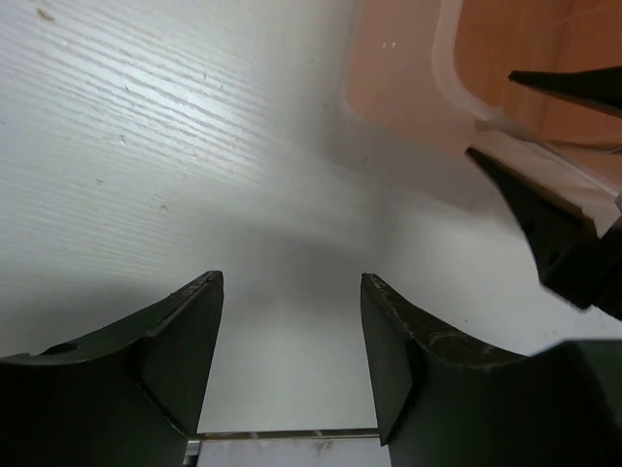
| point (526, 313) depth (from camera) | 40 cm |
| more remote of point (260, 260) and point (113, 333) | point (260, 260) |
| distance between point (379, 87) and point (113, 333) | 25 cm |
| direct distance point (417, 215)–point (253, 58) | 17 cm |
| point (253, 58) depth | 23 cm |
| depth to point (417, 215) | 31 cm |
